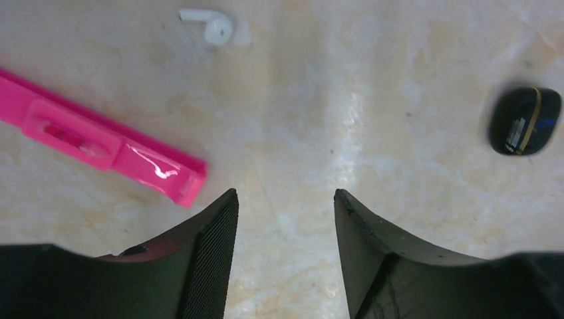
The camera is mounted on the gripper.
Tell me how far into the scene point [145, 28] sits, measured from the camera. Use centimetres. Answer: 16.7 cm.
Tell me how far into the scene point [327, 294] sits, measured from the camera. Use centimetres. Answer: 26.1 cm.
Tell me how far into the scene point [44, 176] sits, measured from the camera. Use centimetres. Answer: 18.6 cm.
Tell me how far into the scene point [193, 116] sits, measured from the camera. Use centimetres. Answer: 18.9 cm.
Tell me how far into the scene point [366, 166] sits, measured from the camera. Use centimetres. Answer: 22.2 cm.
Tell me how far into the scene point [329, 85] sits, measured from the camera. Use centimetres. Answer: 19.6 cm.
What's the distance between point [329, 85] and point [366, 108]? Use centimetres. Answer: 3.3 cm.
